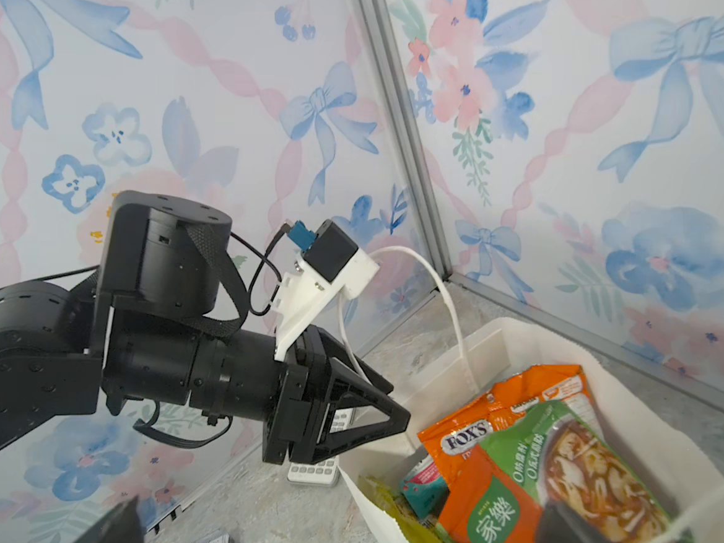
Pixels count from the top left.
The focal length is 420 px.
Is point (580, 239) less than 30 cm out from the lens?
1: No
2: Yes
1
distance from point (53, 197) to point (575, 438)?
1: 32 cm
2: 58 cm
2
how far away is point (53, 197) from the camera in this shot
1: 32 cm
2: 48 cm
2
